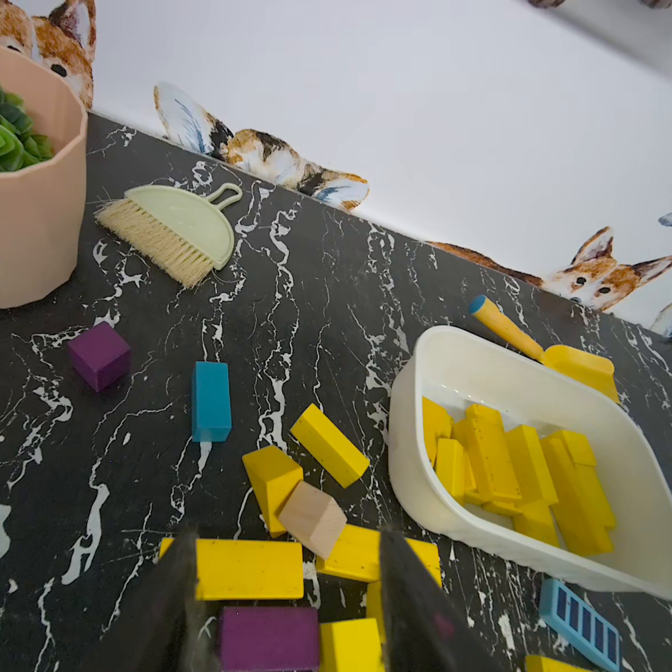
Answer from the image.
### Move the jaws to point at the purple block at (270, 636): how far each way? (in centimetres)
left by 1.2 centimetres, then down by 15.7 centimetres

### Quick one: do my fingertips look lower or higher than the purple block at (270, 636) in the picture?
higher

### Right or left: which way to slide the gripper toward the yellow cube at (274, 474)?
left

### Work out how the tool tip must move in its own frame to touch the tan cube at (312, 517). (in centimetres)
right by 1.3 centimetres, then down by 11.9 centimetres, then forward by 10.7 centimetres

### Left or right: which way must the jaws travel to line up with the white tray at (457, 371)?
right

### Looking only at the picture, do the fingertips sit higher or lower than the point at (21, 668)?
higher

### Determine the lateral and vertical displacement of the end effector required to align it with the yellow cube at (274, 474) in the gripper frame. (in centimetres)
left by 1.1 centimetres, then down by 11.1 centimetres

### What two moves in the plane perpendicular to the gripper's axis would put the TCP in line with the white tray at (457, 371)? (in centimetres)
right by 16.1 centimetres, then down by 10.9 centimetres

